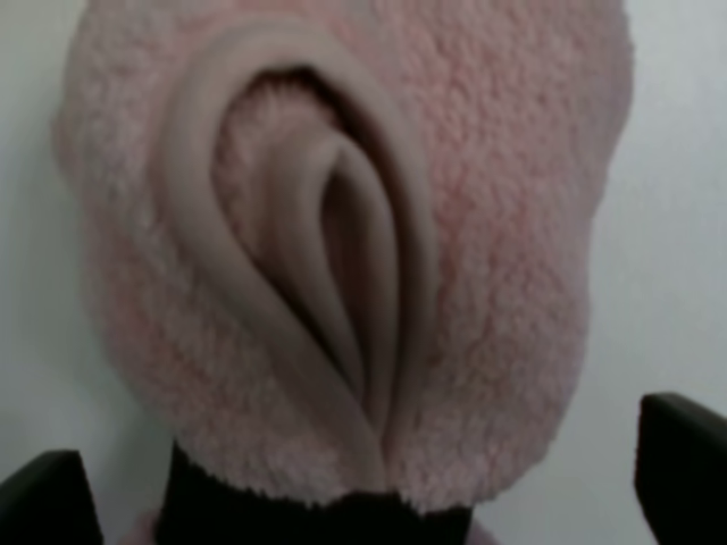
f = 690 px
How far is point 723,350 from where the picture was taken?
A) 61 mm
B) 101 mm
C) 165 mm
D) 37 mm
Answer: C) 165 mm
